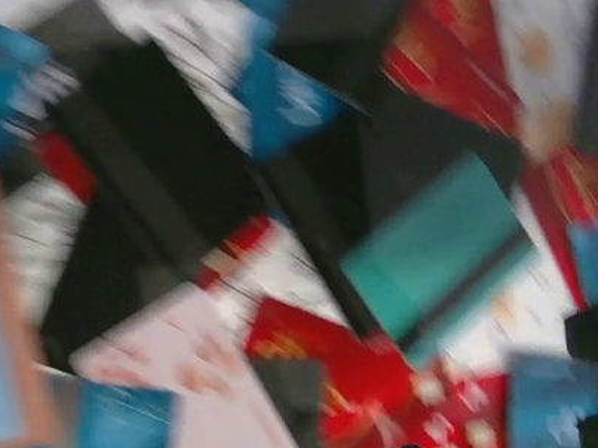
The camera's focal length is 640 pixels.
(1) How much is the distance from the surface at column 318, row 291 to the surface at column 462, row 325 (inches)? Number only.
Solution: 2.7
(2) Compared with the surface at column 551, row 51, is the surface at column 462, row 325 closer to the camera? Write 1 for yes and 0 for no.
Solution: 1
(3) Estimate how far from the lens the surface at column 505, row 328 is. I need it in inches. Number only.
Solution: 11.8
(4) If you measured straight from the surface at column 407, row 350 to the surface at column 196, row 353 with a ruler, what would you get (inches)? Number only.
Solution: 3.6
